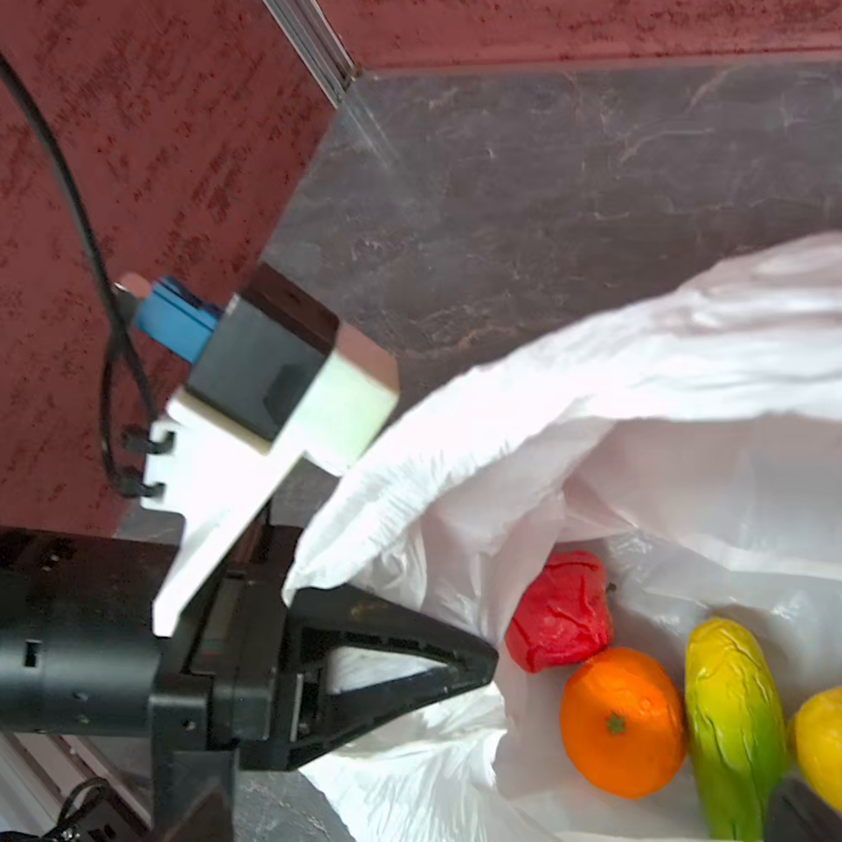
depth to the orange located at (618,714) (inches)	12.2
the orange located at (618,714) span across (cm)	6.7
